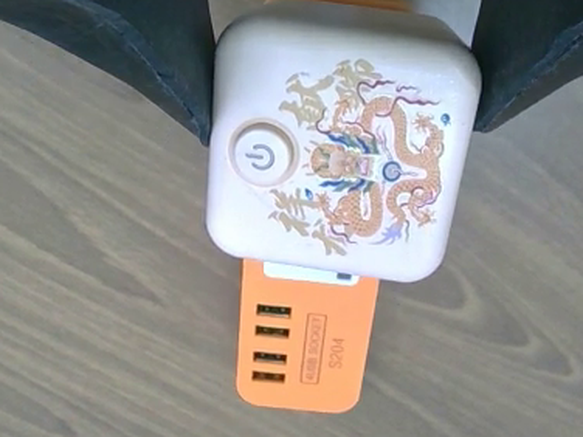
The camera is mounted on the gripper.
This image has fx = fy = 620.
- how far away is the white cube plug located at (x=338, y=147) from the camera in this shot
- Looks like 13.0 cm.
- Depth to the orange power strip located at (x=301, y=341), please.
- I'd estimate 22.9 cm.
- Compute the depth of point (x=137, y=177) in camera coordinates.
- Roughly 23.8 cm from the viewpoint.
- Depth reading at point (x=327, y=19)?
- 12.8 cm from the camera.
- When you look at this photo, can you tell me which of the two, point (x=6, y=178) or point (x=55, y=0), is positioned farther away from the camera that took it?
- Point (x=6, y=178), it's more distant.
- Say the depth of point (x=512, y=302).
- 25.4 cm or so.
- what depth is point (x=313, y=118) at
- Point (x=313, y=118) sits about 12.8 cm away.
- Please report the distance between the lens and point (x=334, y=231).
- Approximately 13.9 cm.
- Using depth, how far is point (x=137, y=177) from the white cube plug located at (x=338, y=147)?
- Looks like 12.8 cm.
